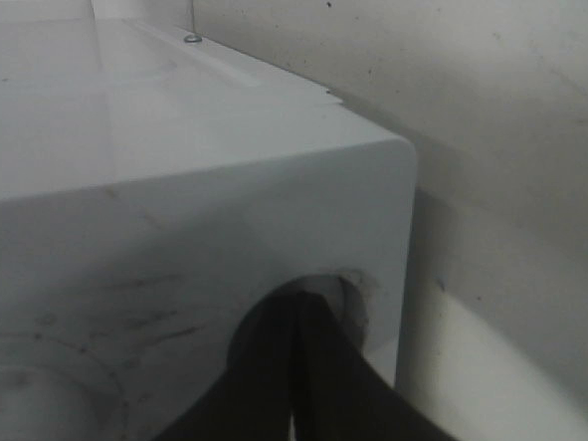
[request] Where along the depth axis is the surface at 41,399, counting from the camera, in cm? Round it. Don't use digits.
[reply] Eight centimetres.
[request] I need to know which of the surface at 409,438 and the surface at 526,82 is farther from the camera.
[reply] The surface at 526,82.
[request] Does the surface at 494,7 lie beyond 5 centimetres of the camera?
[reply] Yep.
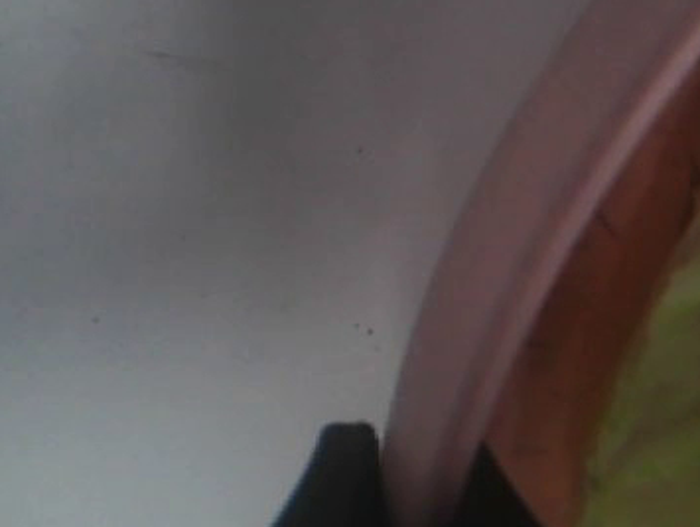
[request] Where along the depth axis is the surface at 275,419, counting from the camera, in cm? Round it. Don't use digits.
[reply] Nineteen centimetres.
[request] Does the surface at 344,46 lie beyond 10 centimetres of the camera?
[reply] Yep.
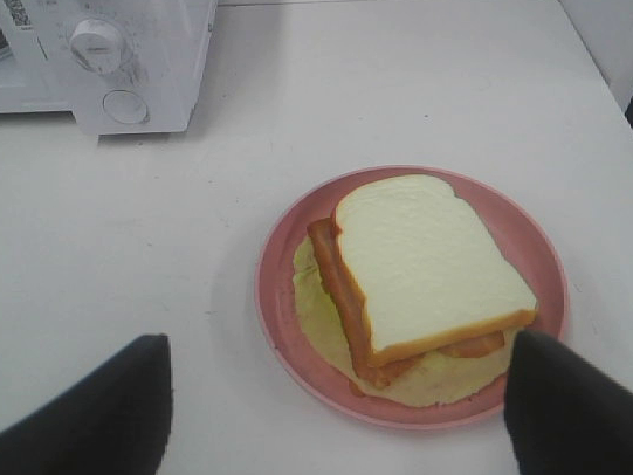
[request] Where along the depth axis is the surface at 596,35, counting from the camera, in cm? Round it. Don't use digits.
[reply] Fifty-nine centimetres.
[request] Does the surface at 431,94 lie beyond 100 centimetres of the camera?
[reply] Nope.
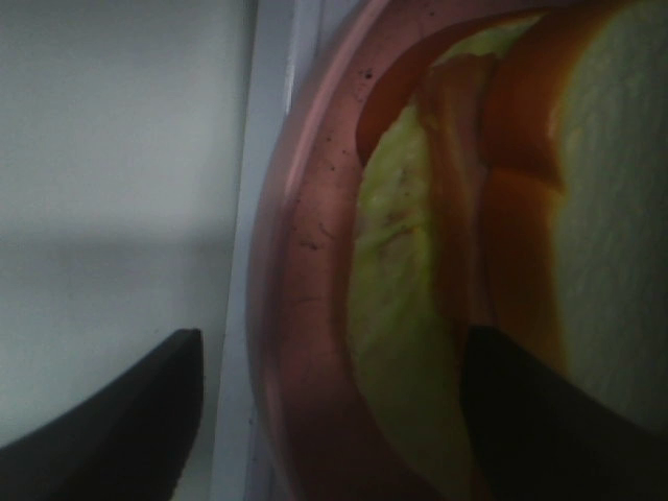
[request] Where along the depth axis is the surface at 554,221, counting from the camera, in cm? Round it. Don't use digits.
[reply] Twelve centimetres.
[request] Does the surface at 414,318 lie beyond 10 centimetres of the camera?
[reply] Yep.
